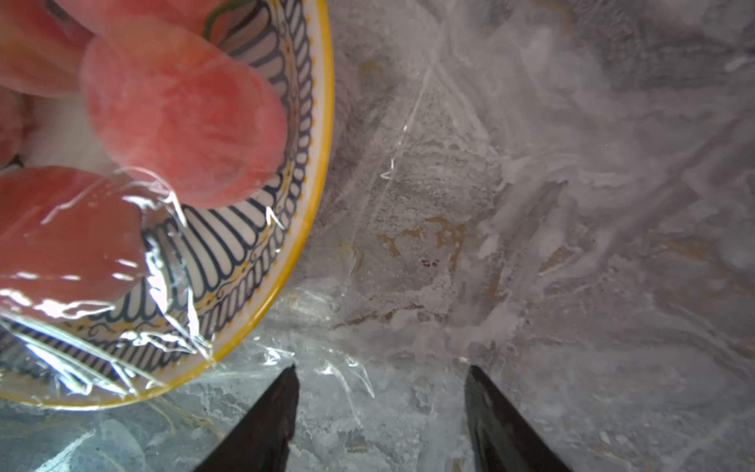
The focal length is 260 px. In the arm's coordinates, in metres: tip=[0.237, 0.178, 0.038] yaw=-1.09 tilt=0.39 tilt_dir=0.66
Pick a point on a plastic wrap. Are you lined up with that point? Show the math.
Plastic wrap: pixel (166, 125)
Going straight down, the gripper lands at: (383, 342)
Offset right in the picture ≈ -0.050 m
Offset up in the picture ≈ 0.077 m
Picture right, in the arm's axes = (cos(yaw), sin(yaw)) = (cos(-1.09), sin(-1.09)) = (0.462, -0.887)
Picture up, in the arm's axes = (-sin(yaw), cos(yaw)) = (0.887, 0.462)
Move = offset right × picture right + offset up × picture up = -0.050 × (0.462, -0.887) + 0.077 × (0.887, 0.462) = (0.045, 0.080) m
Goal = tip + move = (0.237, 0.178) + (0.045, 0.080) = (0.282, 0.258) m
Length of the move = √(0.045² + 0.080²) = 0.092 m
Lined up (within 0.02 m)? 0.092 ≥ 0.02, so no
